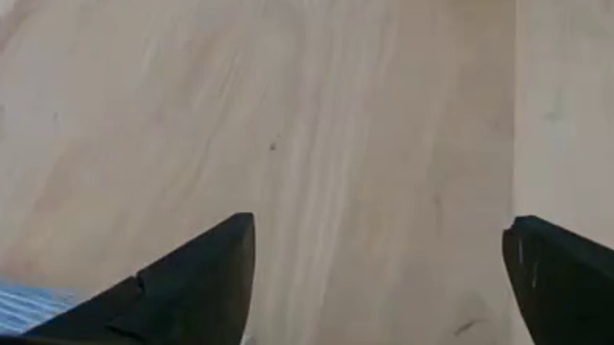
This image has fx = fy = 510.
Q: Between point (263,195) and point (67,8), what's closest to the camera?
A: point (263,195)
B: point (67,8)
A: A
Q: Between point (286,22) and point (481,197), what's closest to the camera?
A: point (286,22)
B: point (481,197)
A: B
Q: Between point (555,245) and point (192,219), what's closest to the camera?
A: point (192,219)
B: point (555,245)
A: B
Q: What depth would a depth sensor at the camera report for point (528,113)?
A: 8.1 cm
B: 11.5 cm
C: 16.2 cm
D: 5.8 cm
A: C
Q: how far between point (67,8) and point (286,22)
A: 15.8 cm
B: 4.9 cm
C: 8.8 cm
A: C
